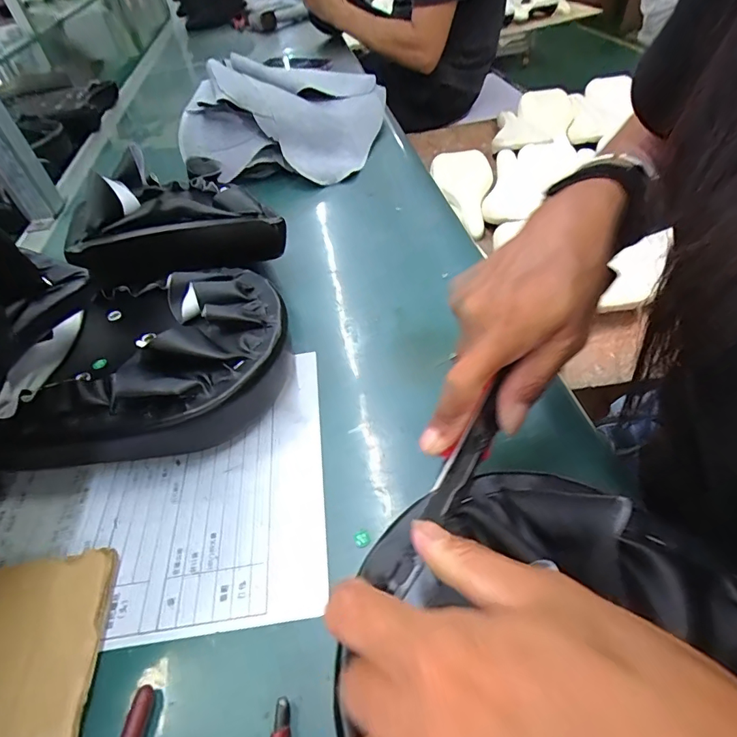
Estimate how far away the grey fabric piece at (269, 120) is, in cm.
69.6
